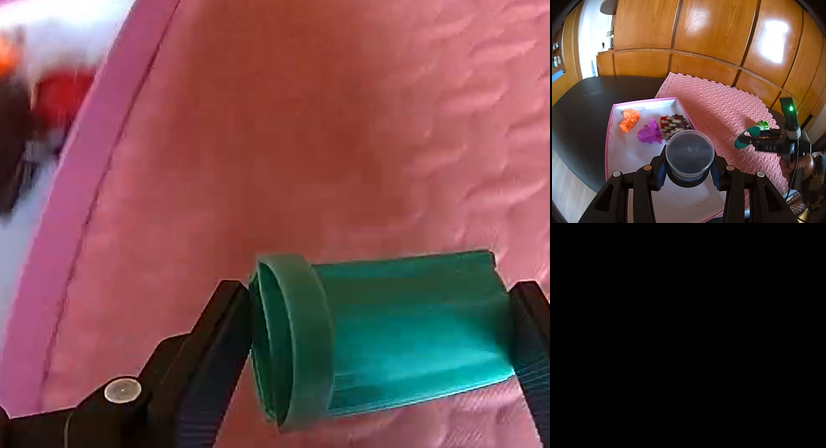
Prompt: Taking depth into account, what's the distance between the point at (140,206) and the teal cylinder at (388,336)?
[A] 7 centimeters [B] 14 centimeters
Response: B

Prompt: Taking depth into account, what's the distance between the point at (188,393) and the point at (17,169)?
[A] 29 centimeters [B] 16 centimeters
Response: B

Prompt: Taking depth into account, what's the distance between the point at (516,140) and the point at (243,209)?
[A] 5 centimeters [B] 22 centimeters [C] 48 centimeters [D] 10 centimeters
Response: D

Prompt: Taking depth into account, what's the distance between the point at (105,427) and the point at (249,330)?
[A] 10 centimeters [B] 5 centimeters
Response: B

